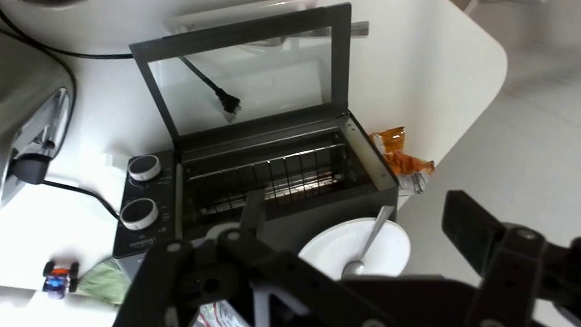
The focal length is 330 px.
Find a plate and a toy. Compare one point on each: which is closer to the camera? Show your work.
Plate: pixel (336, 245), depth ~ 43.4 cm
Toy: pixel (61, 278), depth ~ 59.6 cm
Comparison: 43.4 < 59.6
Answer: plate
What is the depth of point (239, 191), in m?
0.524
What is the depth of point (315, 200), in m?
0.417
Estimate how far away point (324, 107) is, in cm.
56.6
